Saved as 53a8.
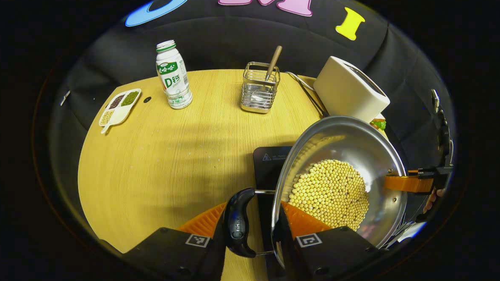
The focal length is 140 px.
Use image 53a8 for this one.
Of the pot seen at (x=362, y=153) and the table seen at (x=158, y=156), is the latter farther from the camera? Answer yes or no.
Yes
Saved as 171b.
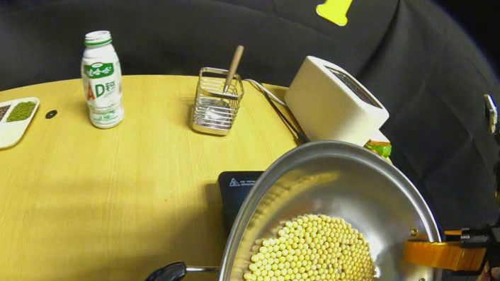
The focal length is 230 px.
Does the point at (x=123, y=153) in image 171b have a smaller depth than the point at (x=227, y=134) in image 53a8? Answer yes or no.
No
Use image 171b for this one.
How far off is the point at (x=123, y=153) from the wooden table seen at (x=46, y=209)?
16.2 centimetres
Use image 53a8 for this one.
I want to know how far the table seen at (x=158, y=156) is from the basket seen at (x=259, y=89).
26.4 centimetres
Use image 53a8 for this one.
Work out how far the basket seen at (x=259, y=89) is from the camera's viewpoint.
26.2 centimetres
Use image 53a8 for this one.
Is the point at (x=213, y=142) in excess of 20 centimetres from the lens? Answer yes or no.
Yes
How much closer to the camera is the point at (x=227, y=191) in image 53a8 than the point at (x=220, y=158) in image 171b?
16.7 centimetres
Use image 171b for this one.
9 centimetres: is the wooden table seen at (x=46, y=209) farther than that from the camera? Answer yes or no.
Yes
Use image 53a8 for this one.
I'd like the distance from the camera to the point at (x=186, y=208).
18.6 centimetres
